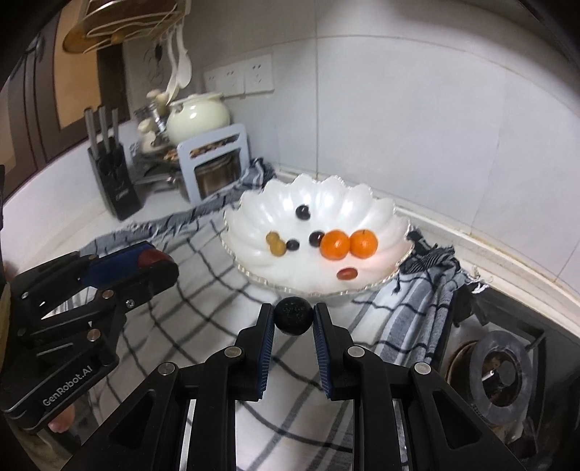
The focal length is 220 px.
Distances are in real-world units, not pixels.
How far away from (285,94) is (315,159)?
0.525ft

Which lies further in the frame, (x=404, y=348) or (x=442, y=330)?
(x=404, y=348)

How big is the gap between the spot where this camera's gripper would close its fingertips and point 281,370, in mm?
133

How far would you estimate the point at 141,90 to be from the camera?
452 millimetres

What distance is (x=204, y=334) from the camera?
0.255 metres

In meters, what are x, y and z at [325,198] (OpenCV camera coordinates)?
(0.061, -0.099, 0.422)

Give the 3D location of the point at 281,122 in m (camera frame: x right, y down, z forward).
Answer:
(-0.028, -0.281, 0.437)

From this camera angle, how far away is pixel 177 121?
1.271 ft

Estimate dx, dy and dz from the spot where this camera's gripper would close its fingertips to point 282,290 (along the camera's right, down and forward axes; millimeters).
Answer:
(-13, 5, 92)

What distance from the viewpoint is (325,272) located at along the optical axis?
31.9 centimetres

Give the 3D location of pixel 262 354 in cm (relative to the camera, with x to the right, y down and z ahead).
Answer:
(-1.2, 4.1, 8.0)

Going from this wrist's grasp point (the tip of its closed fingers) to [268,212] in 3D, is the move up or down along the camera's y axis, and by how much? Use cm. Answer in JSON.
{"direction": "up", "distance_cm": 10.3}

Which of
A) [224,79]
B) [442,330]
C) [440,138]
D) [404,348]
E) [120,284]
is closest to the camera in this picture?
[120,284]

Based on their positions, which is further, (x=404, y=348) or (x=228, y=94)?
(x=228, y=94)

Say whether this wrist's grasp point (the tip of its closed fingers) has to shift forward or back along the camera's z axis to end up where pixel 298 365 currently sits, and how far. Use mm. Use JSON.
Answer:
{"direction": "forward", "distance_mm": 95}

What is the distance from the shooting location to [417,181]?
0.340 meters

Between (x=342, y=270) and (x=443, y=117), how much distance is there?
11.66 inches

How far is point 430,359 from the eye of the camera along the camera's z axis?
177 millimetres

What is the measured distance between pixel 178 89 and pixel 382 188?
0.548 m

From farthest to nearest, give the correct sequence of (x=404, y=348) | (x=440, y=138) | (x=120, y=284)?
(x=440, y=138) > (x=404, y=348) > (x=120, y=284)

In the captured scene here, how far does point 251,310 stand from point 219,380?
22.7 cm

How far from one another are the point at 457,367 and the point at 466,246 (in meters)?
0.235

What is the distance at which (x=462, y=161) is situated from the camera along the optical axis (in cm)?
26.4

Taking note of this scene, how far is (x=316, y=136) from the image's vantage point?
0.412 meters

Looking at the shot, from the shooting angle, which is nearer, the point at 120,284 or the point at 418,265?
the point at 120,284

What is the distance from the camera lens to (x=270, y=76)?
369 mm

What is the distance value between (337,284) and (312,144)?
29.8cm
